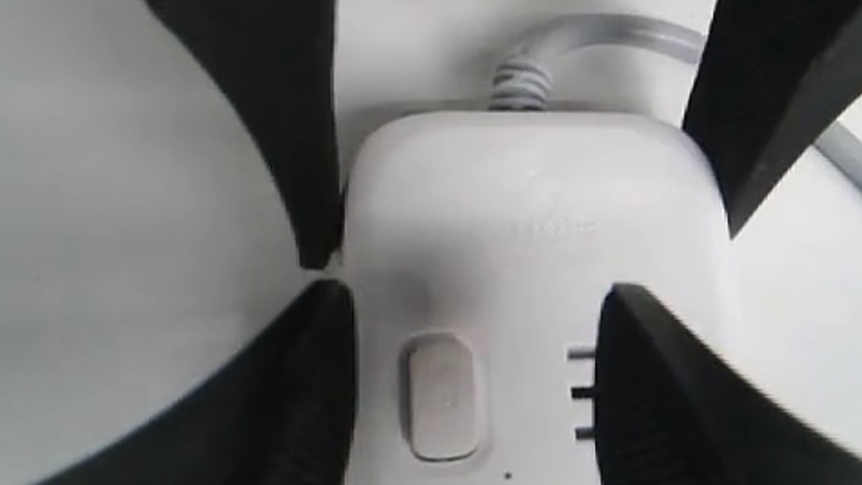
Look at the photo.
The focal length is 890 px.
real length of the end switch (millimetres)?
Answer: 19 mm
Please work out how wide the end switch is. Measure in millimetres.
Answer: 12 mm
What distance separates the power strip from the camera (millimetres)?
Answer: 157 mm
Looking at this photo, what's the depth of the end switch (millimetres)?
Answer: 143 mm
